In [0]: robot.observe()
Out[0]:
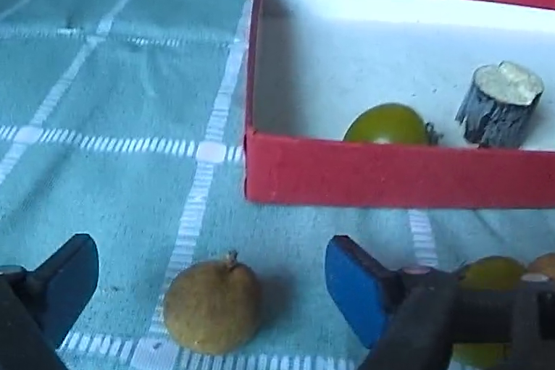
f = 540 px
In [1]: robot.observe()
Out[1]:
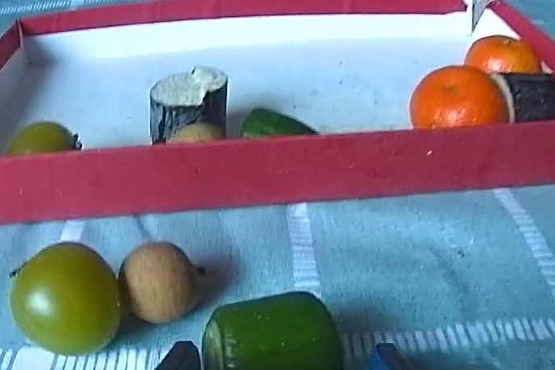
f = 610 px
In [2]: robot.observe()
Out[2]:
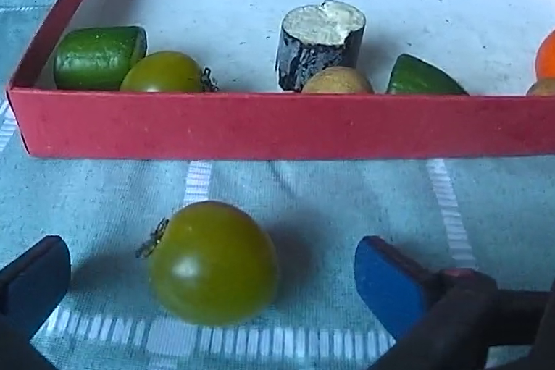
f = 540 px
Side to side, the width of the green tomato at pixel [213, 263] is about 3.4 centimeters.
